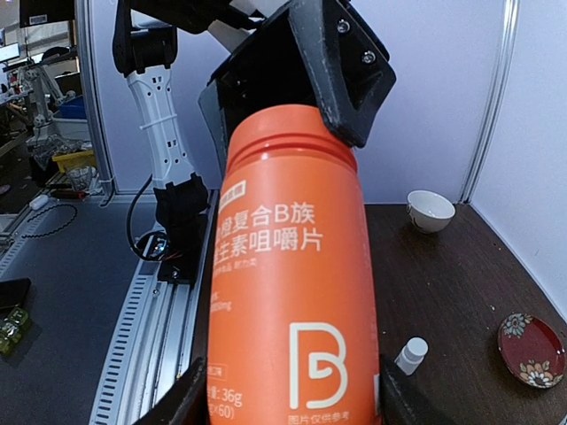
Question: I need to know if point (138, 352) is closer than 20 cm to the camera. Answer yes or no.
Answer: no

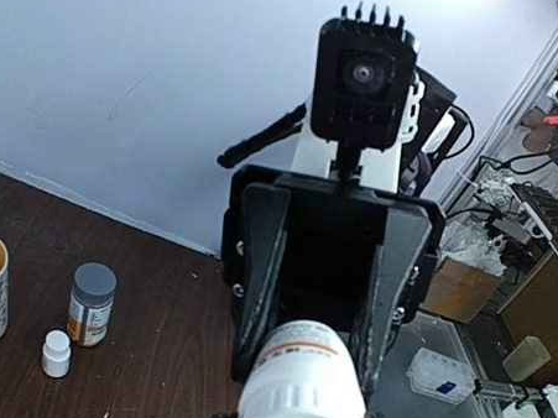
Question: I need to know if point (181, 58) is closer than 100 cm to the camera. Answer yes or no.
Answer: yes

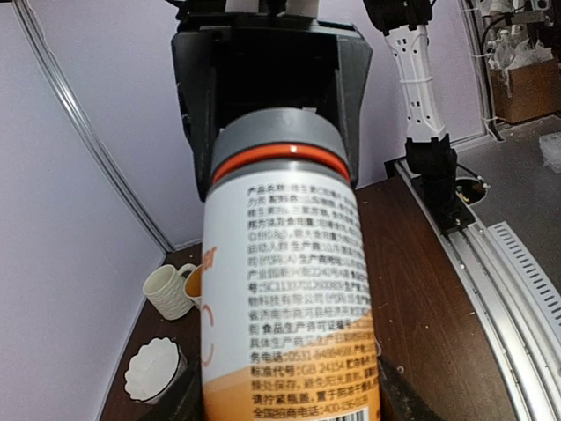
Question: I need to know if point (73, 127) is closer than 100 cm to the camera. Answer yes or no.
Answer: yes

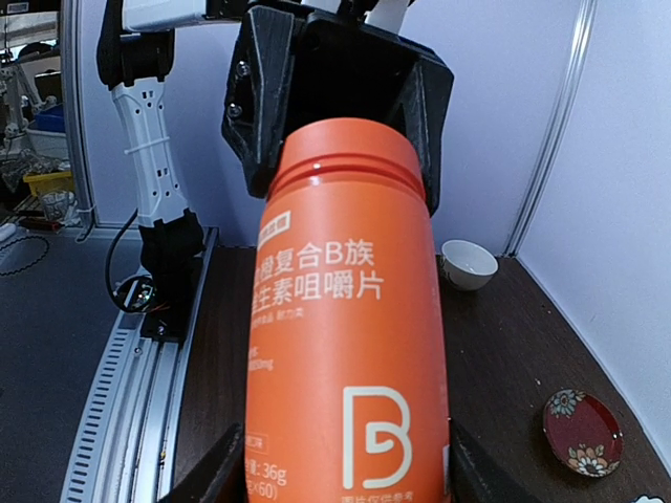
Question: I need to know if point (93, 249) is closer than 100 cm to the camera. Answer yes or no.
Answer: yes

